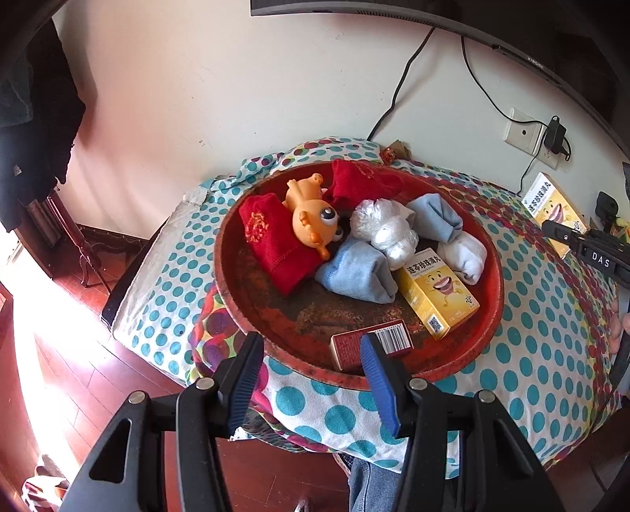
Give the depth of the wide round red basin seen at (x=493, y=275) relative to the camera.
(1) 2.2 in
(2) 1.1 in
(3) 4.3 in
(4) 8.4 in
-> (4)
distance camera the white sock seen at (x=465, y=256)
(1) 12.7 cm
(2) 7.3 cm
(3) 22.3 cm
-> (3)
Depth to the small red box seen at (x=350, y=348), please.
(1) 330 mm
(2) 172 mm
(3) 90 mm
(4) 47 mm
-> (2)
